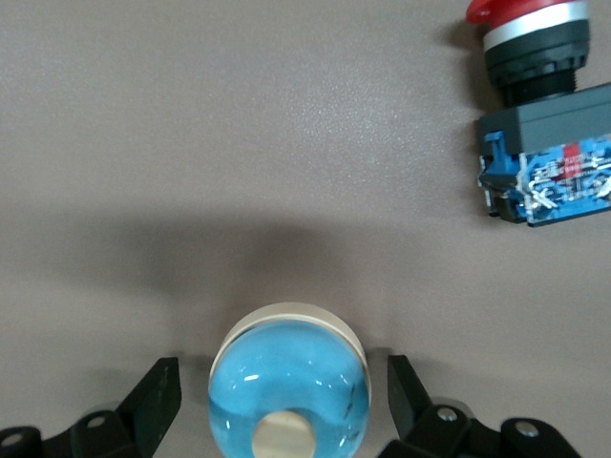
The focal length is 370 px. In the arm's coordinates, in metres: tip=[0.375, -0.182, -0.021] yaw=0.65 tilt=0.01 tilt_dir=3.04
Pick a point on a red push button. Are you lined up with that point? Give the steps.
Red push button: pixel (544, 123)
Going straight down, the gripper lands at: (283, 364)
Offset right in the image ≈ 0.085 m
Offset up in the image ≈ 0.097 m
Image right, in the arm's axes = (cos(yaw), sin(yaw)) = (cos(0.65), sin(0.65)) = (0.796, 0.605)
Image up, in the arm's axes = (-sin(yaw), cos(yaw)) = (-0.605, 0.796)
Move = offset right × image right + offset up × image up = 0.085 × (0.796, 0.605) + 0.097 × (-0.605, 0.796) = (0.009, 0.129) m
Target = tip + move = (0.375, -0.182) + (0.009, 0.129) = (0.384, -0.053) m
Length of the move = √(0.009² + 0.129²) = 0.129 m
Lined up (within 0.02 m)? 0.129 ≥ 0.02, so no
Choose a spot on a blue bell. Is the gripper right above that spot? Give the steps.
Blue bell: pixel (289, 376)
Going straight down, the gripper lands at: (283, 364)
Offset right in the image ≈ 0.005 m
Offset up in the image ≈ 0.016 m (as if seen from straight overhead; perspective puts the point's pixel below the landing spot)
Image right, in the arm's axes = (cos(yaw), sin(yaw)) = (cos(0.65), sin(0.65)) = (0.796, 0.605)
Image up, in the arm's axes = (-sin(yaw), cos(yaw)) = (-0.605, 0.796)
Move = offset right × image right + offset up × image up = 0.005 × (0.796, 0.605) + 0.016 × (-0.605, 0.796) = (-0.006, 0.016) m
Target = tip + move = (0.375, -0.182) + (-0.006, 0.016) = (0.369, -0.166) m
Length of the move = √((-0.006)² + 0.016²) = 0.017 m
Lined up (within 0.02 m)? 0.017 < 0.02, so yes
